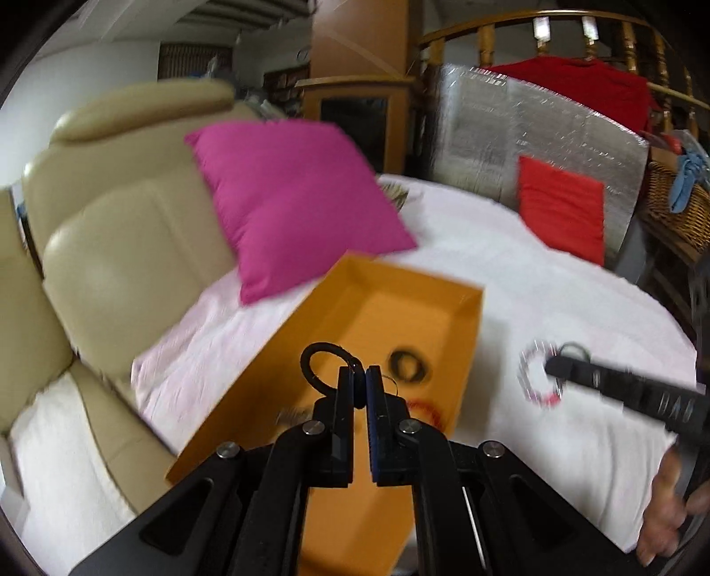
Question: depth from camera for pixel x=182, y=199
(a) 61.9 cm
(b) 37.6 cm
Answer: b

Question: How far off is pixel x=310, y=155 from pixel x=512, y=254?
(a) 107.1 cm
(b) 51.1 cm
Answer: b

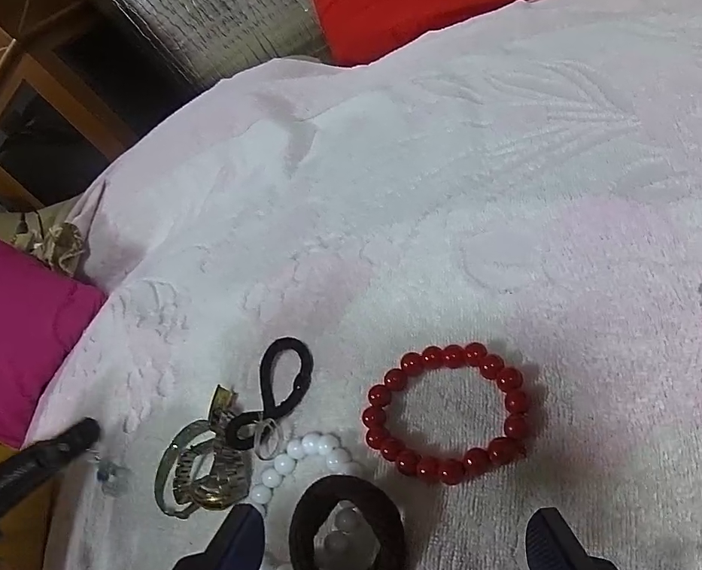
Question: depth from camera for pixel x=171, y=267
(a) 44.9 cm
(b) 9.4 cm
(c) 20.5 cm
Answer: a

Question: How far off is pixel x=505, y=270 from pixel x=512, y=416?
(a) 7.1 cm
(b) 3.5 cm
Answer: a

